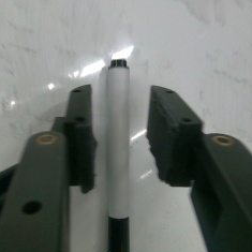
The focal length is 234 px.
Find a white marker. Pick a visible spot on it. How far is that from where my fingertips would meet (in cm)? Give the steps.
Where the fingertips would meet: pixel (116, 117), depth ≈ 10.8 cm
White marker: pixel (118, 138), depth ≈ 11.2 cm
Forward = object depth - fingertip depth = 11.2 - 10.8 = 0.4 cm
Right of the fingertips ≈ 0.1 cm
Down from the fingertips ≈ 1.0 cm
Distance = √(forward² + right² + down²) = √(0.4² + 0.1² + 1.0²) = 1.1 cm
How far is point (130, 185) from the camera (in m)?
0.12
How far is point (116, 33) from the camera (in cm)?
12.2
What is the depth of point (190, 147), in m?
0.08
